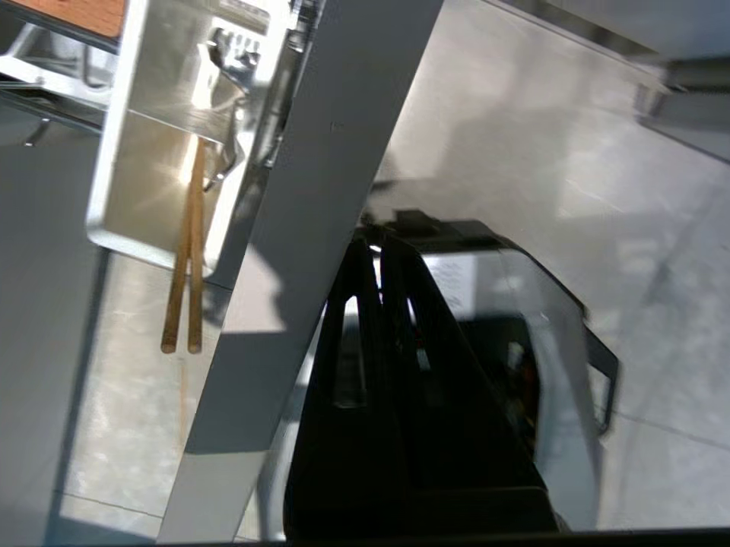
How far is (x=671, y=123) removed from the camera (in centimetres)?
79.4

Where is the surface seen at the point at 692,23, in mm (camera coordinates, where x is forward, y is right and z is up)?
(596, 383, 294)

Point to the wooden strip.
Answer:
(84, 11)

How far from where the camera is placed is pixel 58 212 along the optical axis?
1.896 ft

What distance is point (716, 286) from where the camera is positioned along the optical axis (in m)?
0.982

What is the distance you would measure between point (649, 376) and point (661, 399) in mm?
72

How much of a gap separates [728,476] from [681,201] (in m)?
0.708

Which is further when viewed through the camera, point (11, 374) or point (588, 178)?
point (588, 178)

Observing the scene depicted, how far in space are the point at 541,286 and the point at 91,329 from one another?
0.758 meters

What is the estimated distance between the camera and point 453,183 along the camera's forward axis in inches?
35.75

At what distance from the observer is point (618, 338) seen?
3.374ft

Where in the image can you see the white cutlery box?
(152, 151)

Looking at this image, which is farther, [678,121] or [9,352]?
[678,121]

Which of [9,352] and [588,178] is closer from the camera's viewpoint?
[9,352]

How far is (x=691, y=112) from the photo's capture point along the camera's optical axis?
75.5 centimetres

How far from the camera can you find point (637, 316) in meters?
1.008

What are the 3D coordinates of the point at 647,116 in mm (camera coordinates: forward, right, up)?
(861, 480, 268)

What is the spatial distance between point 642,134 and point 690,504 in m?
0.906

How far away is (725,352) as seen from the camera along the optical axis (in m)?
1.043
